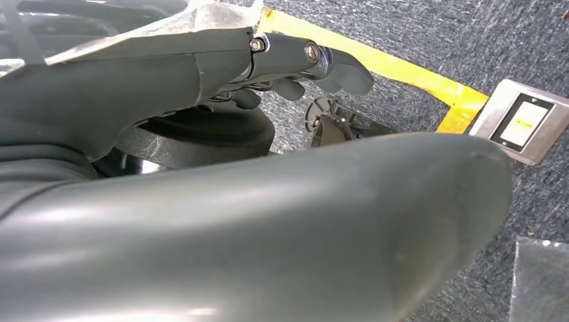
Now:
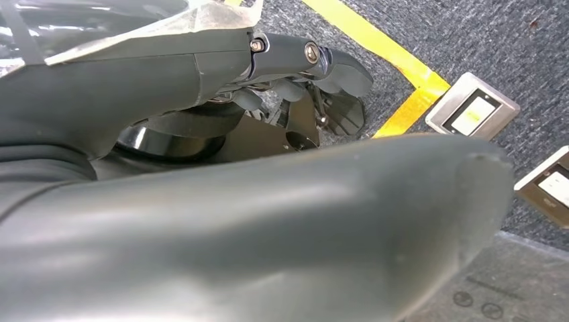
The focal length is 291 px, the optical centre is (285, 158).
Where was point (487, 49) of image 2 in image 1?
[520, 52]
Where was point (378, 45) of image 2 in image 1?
[401, 72]
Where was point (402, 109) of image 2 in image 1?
[440, 130]
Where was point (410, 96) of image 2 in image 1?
[446, 115]
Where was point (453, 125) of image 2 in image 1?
[503, 136]
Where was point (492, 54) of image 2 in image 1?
[528, 55]
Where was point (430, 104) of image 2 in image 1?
[470, 120]
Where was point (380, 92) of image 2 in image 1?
[412, 117]
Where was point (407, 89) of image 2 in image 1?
[441, 109]
